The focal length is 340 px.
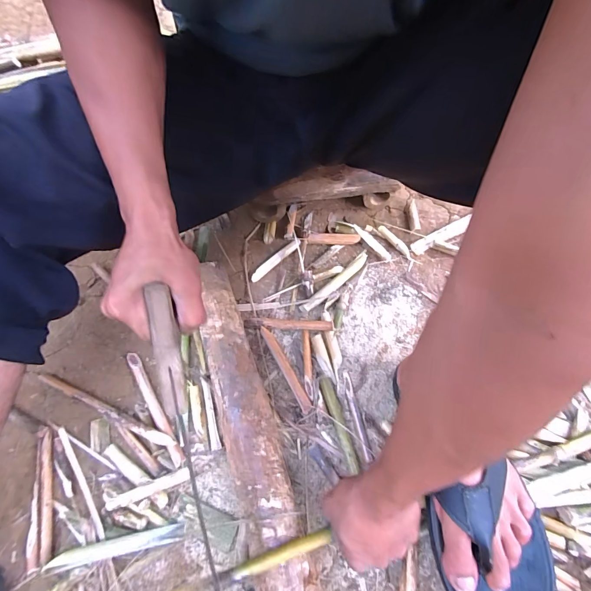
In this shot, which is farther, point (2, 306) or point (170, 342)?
point (2, 306)

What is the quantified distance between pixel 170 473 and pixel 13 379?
0.209 meters

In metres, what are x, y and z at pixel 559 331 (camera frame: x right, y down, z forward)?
(0.108, 0.015, 0.140)

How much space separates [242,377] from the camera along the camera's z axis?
16.69 inches

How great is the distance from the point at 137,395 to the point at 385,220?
0.482 metres

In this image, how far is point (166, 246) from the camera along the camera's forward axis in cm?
29.7

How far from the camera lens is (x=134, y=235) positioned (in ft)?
0.979

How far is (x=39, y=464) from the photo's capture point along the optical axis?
439 millimetres

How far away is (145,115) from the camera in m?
0.301

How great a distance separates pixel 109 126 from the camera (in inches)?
11.63

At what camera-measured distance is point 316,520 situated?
41.1 cm

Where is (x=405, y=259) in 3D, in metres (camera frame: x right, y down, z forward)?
(0.183, -0.060, 0.566)

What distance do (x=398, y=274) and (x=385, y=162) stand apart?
0.237 metres

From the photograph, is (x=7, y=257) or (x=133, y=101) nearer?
(x=133, y=101)

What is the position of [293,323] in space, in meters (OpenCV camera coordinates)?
(-0.002, 0.040, 0.499)

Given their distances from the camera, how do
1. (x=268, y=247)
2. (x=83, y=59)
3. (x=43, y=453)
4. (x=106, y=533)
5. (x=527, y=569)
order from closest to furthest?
(x=83, y=59), (x=527, y=569), (x=106, y=533), (x=43, y=453), (x=268, y=247)

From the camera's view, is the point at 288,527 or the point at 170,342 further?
the point at 288,527

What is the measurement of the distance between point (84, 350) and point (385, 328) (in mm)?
455

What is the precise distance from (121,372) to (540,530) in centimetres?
53.5

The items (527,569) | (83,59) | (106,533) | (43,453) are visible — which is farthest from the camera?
(43,453)

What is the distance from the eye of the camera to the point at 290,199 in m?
0.557

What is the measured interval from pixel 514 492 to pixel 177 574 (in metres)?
0.381

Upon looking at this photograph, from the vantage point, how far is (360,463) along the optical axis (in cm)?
42.8
